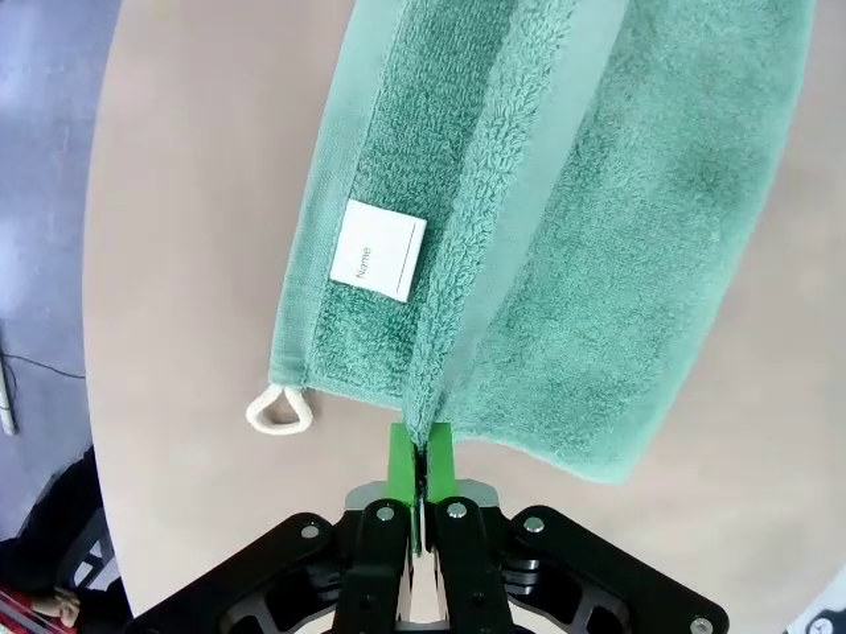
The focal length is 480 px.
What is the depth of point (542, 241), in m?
0.171
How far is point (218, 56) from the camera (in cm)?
15.3
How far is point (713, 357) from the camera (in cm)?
19.1
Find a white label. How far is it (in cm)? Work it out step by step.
Pixel: (377, 252)
Edge pixels: (338, 240), (415, 261)
Size in pixels = sqrt((415 - 338)**2 + (261 - 240)**2) = 80 px
Physical size ~ 3.0 cm
Depth = focal length * physical size / size in pixels = 480 * 3.0 / 80 = 18.0 cm
